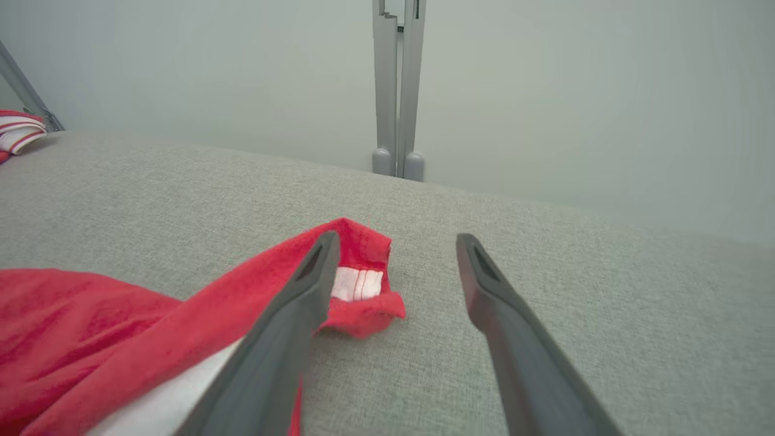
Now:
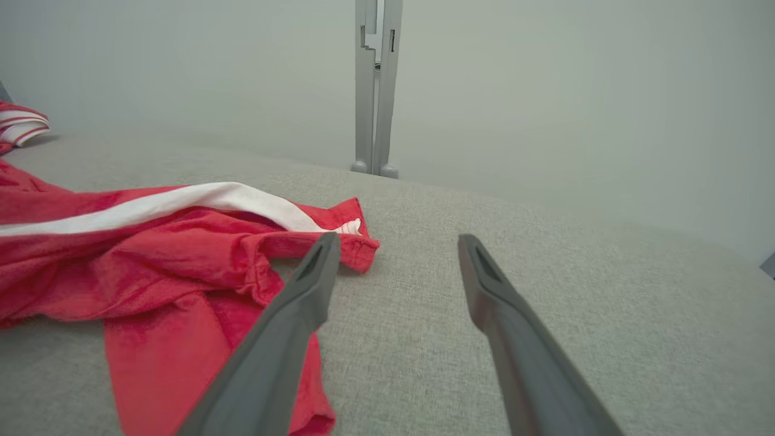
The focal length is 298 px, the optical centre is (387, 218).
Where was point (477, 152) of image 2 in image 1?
[519, 136]
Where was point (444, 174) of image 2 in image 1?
[479, 160]
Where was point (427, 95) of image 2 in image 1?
[459, 70]
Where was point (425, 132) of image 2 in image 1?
[457, 114]
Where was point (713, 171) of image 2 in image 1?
out of view
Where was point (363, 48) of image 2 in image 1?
[383, 15]
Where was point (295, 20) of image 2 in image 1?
out of view
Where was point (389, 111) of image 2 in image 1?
[414, 89]
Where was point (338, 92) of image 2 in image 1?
[355, 70]
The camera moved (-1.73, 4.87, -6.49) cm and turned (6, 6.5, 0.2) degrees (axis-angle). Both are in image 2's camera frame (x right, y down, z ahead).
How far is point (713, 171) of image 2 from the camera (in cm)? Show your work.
In image 1: out of view, so can't triangulate
Estimated depth ≈ 55.4 cm
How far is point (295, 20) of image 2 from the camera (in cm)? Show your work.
In image 1: out of view, so can't triangulate
Estimated depth ≈ 53.3 cm
